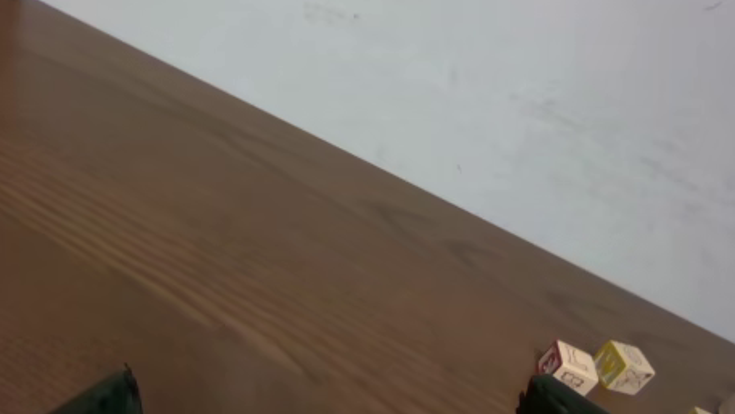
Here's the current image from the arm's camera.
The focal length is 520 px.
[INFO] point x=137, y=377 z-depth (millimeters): 265
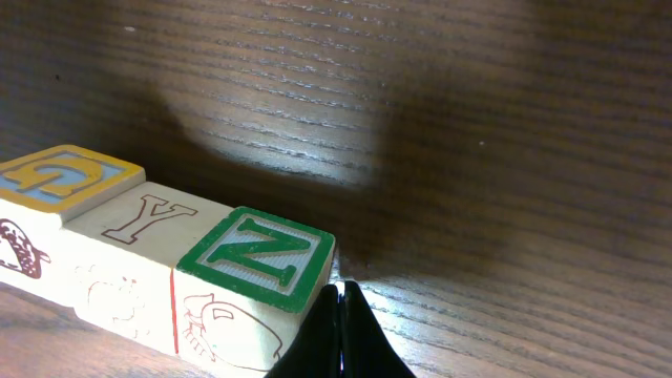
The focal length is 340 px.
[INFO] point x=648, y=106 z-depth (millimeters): 80
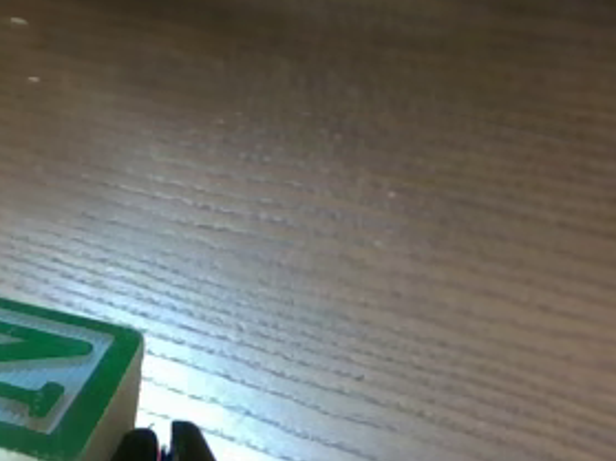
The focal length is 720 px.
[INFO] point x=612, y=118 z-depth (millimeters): 196
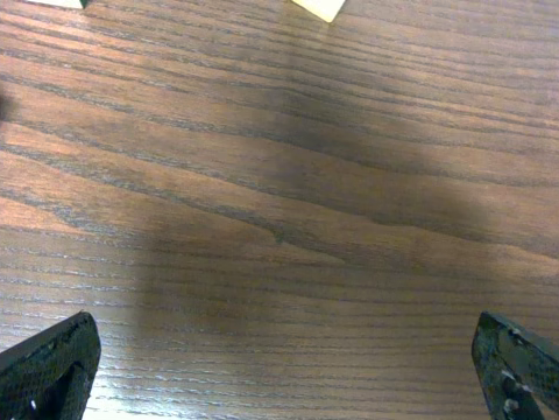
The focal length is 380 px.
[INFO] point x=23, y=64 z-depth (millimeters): 161
